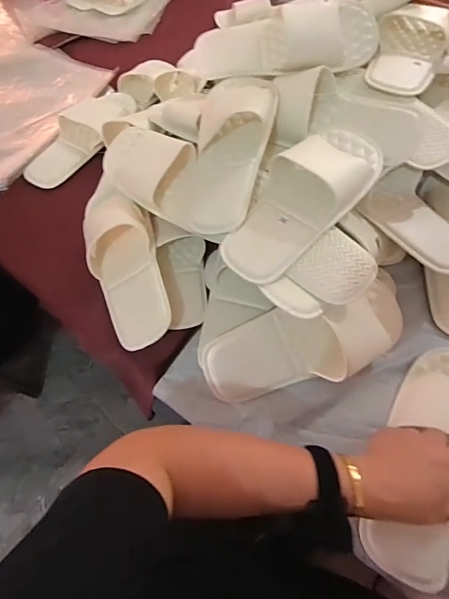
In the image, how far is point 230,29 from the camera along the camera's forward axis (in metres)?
0.611

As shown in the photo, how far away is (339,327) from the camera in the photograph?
51.1cm

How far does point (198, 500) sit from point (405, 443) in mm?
219

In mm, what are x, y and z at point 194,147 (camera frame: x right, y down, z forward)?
(-47, -236, 576)

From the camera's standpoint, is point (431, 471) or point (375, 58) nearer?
point (431, 471)

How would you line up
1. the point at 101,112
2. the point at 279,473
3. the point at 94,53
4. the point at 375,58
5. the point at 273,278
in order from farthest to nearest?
the point at 94,53, the point at 101,112, the point at 375,58, the point at 273,278, the point at 279,473

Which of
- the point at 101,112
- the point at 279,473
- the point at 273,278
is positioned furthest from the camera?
the point at 101,112

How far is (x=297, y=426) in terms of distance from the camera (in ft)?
1.743

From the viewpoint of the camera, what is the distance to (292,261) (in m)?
0.508

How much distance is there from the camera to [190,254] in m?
0.642

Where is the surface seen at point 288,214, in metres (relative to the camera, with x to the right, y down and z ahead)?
(0.080, -0.113, 0.516)

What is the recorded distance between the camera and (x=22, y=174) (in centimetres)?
68.7

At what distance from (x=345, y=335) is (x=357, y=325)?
2.6cm

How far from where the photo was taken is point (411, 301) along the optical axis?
0.627 m

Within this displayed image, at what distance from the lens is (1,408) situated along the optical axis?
107.2 centimetres

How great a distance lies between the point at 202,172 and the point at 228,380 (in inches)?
11.72

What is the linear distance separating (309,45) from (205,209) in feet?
0.985

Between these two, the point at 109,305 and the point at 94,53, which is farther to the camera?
the point at 94,53

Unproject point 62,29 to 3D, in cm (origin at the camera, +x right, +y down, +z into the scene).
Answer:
(-42.1, -70.8, 89.3)

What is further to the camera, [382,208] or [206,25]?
[206,25]

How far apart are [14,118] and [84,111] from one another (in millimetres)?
155

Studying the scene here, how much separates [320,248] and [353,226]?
8.3 cm

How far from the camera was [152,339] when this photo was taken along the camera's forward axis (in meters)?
0.540
